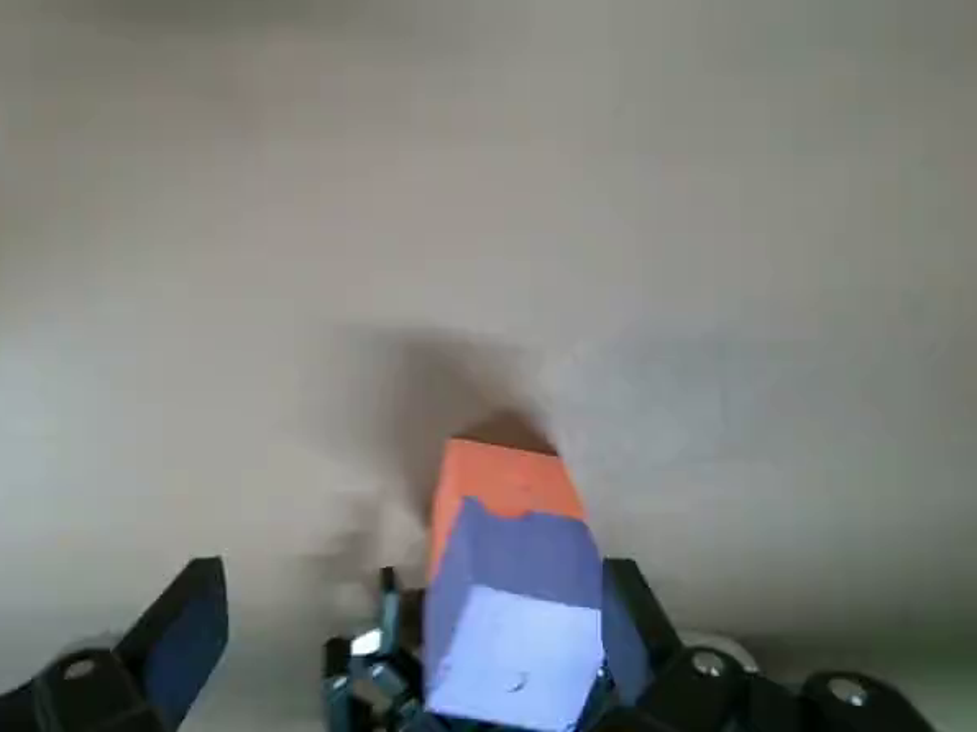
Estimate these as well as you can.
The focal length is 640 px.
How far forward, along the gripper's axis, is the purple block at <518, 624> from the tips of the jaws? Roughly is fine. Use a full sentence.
Along where the gripper points, the separation between its tips and the purple block at <518, 624> is 0.08 meters.
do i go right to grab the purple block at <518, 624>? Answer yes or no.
Yes
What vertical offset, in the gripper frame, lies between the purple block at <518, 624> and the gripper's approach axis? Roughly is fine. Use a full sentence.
To bring the jaws onto the purple block at <518, 624> vertically in the wrist view, the gripper should travel 0.07 meters down.
